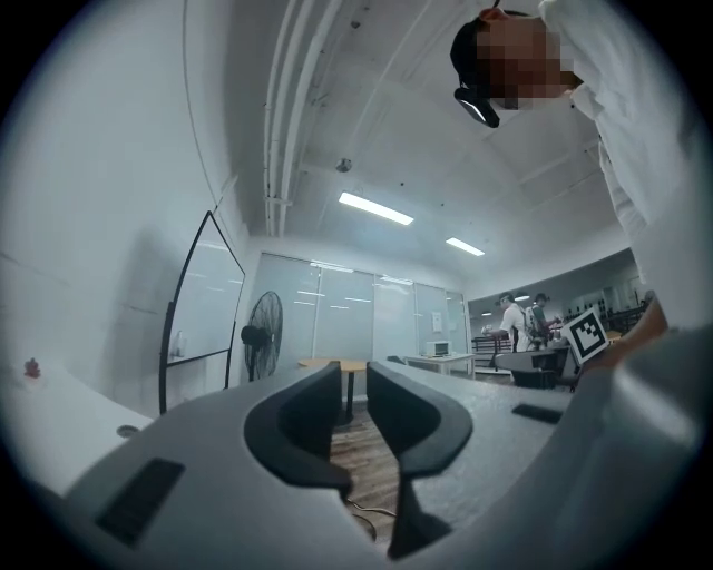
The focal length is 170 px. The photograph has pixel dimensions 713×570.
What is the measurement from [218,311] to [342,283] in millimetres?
2155

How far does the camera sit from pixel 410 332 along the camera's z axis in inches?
136.88

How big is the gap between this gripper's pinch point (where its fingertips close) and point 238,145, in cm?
228.4

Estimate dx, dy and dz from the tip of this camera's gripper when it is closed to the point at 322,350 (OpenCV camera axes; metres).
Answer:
(-0.570, 1.063, 2.523)

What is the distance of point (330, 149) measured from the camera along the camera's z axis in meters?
2.196

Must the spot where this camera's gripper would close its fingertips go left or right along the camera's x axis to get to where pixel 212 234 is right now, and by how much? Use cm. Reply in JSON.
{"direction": "left", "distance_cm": 95.7}

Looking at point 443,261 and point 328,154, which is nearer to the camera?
point 328,154

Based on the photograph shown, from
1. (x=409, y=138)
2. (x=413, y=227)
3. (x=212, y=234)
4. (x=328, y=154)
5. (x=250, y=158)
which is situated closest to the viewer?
(x=212, y=234)

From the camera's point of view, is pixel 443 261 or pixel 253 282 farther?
pixel 443 261

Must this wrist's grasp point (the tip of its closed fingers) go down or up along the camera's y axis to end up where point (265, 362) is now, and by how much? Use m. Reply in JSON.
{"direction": "down", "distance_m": 0.617}

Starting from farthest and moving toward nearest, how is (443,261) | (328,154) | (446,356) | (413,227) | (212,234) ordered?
(443,261) > (413,227) > (446,356) > (328,154) > (212,234)

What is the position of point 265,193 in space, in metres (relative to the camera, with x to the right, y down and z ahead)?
(-1.140, -1.130, 1.811)

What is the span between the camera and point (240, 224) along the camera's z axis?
205.0cm

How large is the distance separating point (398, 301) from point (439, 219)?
2194 millimetres

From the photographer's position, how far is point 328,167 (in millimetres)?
2390

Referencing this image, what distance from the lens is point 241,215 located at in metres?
2.009

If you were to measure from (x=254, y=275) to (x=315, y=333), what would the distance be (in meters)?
1.382

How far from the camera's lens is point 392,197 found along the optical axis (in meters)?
3.114

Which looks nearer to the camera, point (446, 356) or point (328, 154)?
point (328, 154)

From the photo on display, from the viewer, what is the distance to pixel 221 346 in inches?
50.76

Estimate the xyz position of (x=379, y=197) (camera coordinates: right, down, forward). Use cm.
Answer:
(45.5, -171.0, 312.5)

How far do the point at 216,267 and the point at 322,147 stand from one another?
7.648 ft

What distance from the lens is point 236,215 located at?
1.845 metres

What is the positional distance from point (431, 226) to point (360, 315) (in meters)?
2.821

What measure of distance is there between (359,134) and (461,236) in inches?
147.20

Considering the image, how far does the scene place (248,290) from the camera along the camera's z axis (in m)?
2.375

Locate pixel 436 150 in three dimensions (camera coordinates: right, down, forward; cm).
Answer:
(127.8, -212.8, 213.5)
